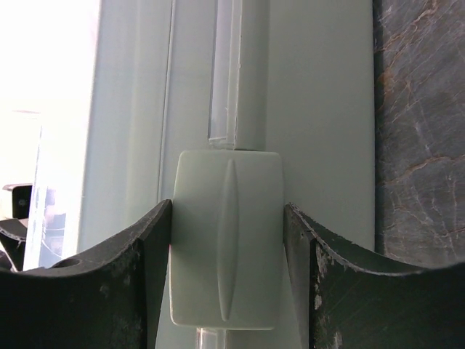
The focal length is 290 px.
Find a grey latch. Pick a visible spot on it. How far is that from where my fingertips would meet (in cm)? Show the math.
Where the fingertips would meet: pixel (227, 209), depth ≈ 14.9 cm
Grey latch: pixel (227, 246), depth ≈ 14.5 cm
Ahead = object depth − fingertip depth = 14.5 − 14.9 = -0.4 cm
Right of the fingertips ≈ 0.0 cm
Down from the fingertips ≈ 1.9 cm
Straight-line distance = √(ahead² + right² + down²) = √((-0.4)² + 0.0² + 1.9²) = 1.9 cm
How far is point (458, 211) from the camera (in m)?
0.140
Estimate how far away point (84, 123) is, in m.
0.174
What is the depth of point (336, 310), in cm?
7.8
